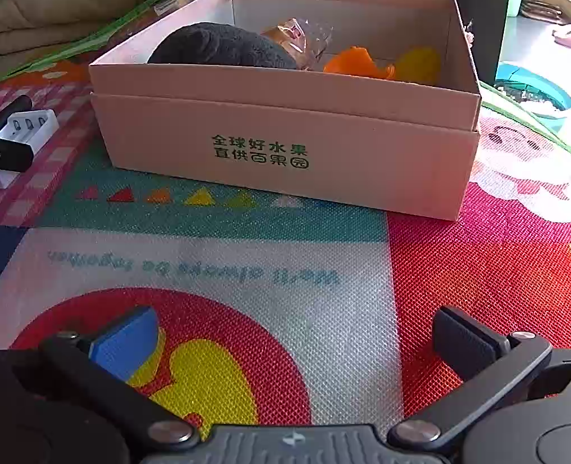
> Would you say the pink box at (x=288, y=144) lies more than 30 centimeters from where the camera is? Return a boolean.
False
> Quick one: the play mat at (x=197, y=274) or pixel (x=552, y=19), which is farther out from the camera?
Pixel (x=552, y=19)
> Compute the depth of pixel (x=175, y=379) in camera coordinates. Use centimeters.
14 centimeters
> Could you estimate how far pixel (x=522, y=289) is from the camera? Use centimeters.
16 centimeters
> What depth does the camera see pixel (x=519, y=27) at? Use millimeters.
2114 millimeters
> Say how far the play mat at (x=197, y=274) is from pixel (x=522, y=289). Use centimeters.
14 centimeters
